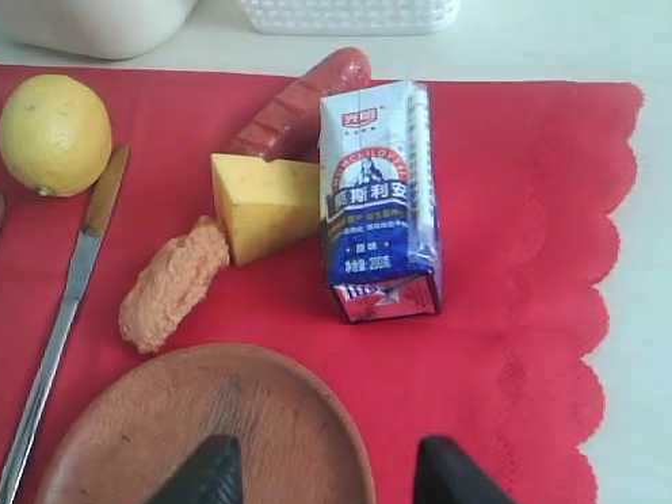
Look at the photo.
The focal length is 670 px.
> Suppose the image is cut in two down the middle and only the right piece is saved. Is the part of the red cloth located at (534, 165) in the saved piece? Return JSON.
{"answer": "yes"}
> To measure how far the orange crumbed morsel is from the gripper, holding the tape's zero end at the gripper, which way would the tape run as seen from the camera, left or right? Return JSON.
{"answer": "left"}
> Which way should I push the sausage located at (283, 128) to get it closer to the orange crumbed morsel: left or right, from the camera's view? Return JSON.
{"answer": "left"}
